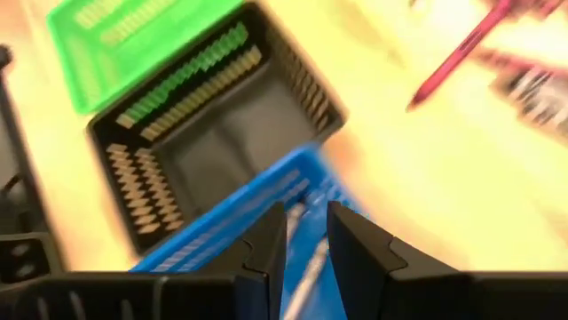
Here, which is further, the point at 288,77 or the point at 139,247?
the point at 288,77

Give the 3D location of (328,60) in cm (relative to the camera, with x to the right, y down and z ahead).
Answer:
(3.7, -8.1, 22.8)

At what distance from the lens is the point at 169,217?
21.7 cm

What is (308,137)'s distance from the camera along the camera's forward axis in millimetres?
217

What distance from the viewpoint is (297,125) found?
8.71 inches

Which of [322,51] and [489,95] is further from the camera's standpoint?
[322,51]

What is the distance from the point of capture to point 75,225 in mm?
260

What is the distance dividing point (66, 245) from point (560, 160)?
0.381m

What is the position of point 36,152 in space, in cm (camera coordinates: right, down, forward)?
(-25.1, -1.0, 29.2)

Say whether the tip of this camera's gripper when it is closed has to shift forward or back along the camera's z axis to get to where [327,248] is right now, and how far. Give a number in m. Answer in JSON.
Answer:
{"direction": "forward", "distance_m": 0.088}

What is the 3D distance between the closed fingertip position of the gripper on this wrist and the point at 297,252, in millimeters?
103

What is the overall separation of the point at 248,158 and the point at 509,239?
0.180 meters

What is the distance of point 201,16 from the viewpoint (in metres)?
0.270

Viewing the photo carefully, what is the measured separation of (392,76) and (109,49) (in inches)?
10.39

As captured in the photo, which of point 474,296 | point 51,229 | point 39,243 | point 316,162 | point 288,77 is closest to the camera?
point 474,296

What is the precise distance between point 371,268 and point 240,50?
192 mm

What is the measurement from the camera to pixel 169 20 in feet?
0.912

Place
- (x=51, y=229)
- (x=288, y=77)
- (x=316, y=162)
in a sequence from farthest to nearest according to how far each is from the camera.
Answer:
(x=51, y=229) → (x=288, y=77) → (x=316, y=162)

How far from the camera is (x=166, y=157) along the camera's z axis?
24.7 centimetres

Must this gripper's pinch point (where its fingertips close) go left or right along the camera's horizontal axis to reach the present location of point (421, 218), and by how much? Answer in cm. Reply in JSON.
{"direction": "right", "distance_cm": 8.0}

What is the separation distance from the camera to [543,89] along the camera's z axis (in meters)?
0.180

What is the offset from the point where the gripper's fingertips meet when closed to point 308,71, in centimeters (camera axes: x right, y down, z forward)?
(0.5, -7.3, 6.6)

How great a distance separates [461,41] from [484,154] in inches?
3.27

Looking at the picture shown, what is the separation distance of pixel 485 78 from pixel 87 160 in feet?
1.108

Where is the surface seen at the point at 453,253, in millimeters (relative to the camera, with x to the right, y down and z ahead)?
(106, 57, 178)

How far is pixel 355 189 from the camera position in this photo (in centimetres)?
20.2

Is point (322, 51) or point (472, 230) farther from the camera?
point (322, 51)
